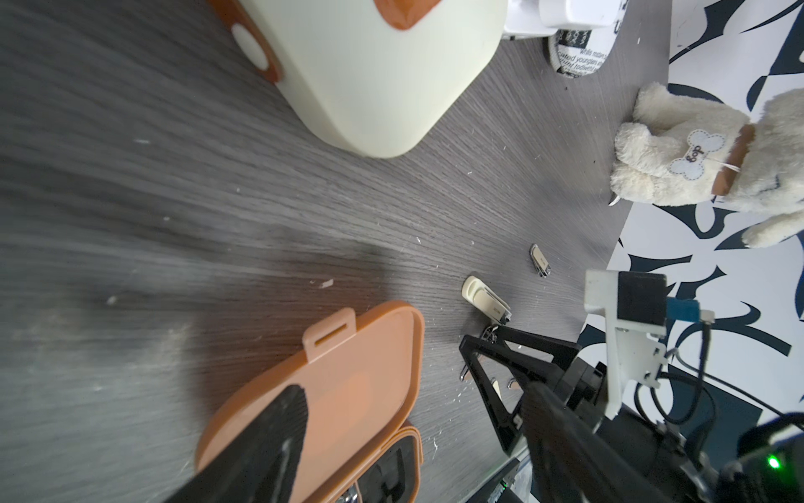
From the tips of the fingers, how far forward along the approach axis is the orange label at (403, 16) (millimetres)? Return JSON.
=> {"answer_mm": 52}
